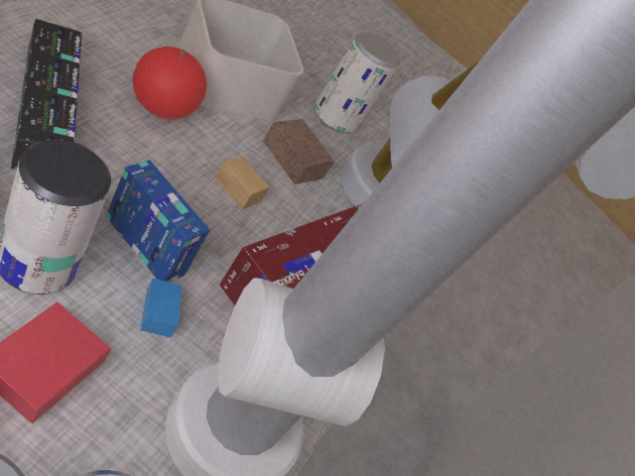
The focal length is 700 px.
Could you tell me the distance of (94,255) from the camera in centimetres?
63.2

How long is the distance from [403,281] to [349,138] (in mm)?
594

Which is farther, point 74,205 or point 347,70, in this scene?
point 347,70

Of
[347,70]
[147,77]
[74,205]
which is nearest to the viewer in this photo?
[74,205]

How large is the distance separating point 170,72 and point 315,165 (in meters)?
0.193

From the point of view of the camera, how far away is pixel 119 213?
2.128 feet

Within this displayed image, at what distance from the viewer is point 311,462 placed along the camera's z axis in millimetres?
1454

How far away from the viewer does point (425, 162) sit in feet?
1.093

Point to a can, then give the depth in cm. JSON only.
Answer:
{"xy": [356, 82], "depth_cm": 88.1}

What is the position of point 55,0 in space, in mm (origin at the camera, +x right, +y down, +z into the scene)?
(-314, -284, 838)

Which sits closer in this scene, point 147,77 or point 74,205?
point 74,205

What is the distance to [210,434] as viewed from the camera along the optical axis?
0.533m

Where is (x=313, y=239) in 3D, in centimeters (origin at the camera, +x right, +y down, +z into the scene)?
(-0.4, 0.1, 68.6)

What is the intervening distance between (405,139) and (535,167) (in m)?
0.468

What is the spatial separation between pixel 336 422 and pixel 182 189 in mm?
345

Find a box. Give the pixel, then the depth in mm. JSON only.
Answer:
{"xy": [156, 221], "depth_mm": 617}

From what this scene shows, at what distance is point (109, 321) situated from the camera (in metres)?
0.596

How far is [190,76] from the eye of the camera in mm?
750

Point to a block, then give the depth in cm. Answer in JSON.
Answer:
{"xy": [162, 307], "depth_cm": 60.7}

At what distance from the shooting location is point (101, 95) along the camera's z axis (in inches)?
30.31
